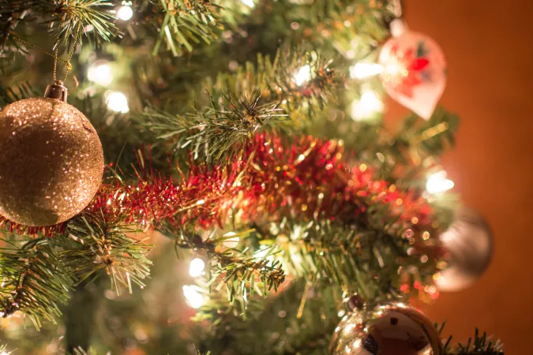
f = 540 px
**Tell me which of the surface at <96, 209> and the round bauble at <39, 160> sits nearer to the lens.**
The round bauble at <39, 160>.

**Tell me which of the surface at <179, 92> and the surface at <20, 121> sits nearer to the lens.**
The surface at <20, 121>.

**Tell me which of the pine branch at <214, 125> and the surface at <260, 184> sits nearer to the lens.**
The pine branch at <214, 125>.

